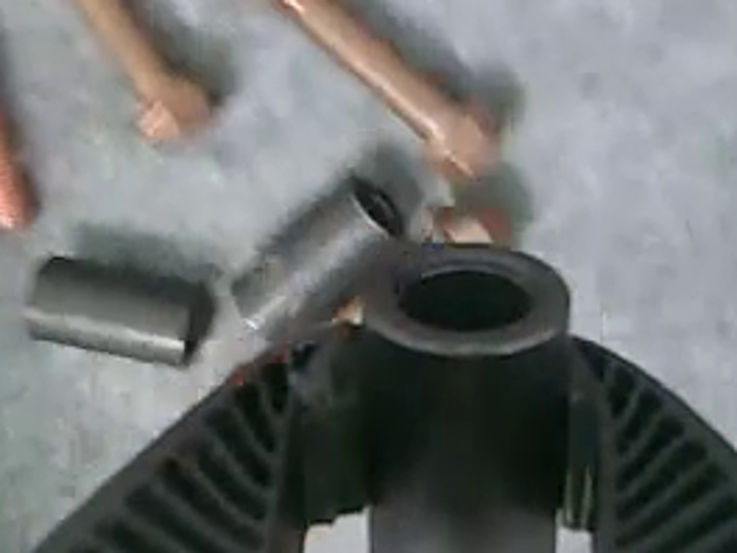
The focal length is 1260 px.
**Question:** Please tell me the depth of the black sleeve at (462, 512) as seen from the camera. Round it.
**Answer:** Looks like 5 inches.

**Question:** Please tell me the depth of the point at (649, 336) as seen from the camera. Round it.
**Answer:** Looks like 10 inches.

**Question:** Please tell me the depth of the point at (361, 478) as seen from the camera. Round it.
**Answer:** Looks like 5 inches.

**Question:** Please tell me the depth of the point at (657, 330) as seen from the camera. Round it.
**Answer:** Looks like 10 inches.

**Question:** Please tell me the depth of the point at (316, 484) as seen from the camera. Round it.
**Answer:** Looks like 5 inches.

**Question:** Please tell me the depth of the point at (640, 316) as seen from the camera. Round it.
**Answer:** Looks like 10 inches.

